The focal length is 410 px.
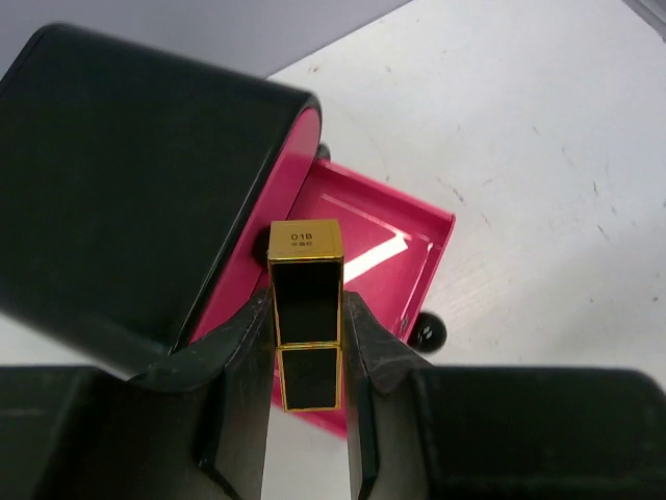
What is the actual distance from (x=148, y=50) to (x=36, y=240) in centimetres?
13.3

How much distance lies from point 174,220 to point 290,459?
9.36 inches

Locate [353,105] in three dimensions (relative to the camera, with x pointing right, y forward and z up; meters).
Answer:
(0.030, 0.435, 0.158)

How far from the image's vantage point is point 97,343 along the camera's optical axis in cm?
20.6

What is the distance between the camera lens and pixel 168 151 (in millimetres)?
229

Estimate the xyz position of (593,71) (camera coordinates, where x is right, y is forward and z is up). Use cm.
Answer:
(27.5, 41.4, 18.7)

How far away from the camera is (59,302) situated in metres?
0.21

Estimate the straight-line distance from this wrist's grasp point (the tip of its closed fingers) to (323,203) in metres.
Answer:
0.18

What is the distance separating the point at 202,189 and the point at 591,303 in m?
0.34

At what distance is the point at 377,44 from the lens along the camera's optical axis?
1.489 feet

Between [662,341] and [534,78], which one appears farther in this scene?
[534,78]

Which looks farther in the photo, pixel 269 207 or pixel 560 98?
pixel 560 98

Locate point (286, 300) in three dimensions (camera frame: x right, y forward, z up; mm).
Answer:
(-12, 131, -15)

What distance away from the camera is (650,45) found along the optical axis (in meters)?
0.41

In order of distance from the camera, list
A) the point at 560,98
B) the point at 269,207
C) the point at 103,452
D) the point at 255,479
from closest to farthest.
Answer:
the point at 103,452
the point at 255,479
the point at 269,207
the point at 560,98

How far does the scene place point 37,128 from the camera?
0.806 feet

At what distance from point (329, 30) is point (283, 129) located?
0.919 feet

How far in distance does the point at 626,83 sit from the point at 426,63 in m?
0.20

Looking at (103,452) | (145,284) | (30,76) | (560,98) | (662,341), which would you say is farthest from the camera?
(560,98)

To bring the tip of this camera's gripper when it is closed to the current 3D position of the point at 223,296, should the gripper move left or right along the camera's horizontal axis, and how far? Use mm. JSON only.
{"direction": "left", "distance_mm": 49}

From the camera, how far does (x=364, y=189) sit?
0.31 metres

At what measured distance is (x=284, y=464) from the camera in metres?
0.35

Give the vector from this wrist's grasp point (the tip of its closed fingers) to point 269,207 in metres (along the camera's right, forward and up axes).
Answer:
(-0.027, 0.086, 0.043)

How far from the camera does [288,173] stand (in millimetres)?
246

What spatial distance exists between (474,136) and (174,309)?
0.34 meters

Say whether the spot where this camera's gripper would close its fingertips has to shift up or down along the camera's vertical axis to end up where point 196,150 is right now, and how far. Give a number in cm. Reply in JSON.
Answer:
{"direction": "up", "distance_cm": 7.4}

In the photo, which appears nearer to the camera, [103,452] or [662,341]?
[103,452]
